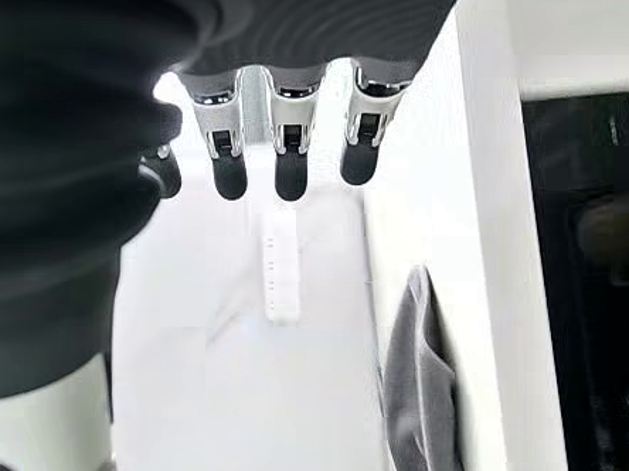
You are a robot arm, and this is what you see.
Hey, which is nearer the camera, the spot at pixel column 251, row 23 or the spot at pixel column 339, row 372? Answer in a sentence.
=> In the depth comparison of the spot at pixel column 251, row 23 and the spot at pixel column 339, row 372, the closer one is the spot at pixel column 251, row 23.
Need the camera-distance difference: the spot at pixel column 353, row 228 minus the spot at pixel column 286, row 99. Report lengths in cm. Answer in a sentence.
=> How much farther the spot at pixel column 353, row 228 is than the spot at pixel column 286, row 99 from the camera: 69.6 centimetres.
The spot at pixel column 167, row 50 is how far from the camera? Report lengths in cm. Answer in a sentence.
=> Measured from the camera, the spot at pixel column 167, row 50 is 6.3 centimetres away.
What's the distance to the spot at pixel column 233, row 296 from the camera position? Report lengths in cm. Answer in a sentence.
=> The spot at pixel column 233, row 296 is at a depth of 84.0 centimetres.
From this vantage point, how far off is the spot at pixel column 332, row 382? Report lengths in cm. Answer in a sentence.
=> The z-distance from the camera to the spot at pixel column 332, row 382 is 84.0 centimetres.
